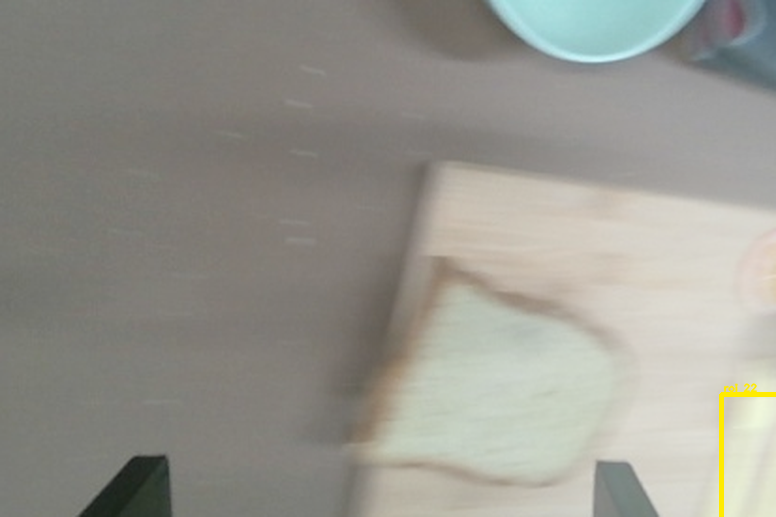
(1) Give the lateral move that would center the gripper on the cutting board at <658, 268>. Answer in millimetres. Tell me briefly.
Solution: 142 millimetres right, roughly.
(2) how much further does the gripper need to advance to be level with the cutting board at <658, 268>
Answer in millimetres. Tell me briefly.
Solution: Around 258 millimetres to go.
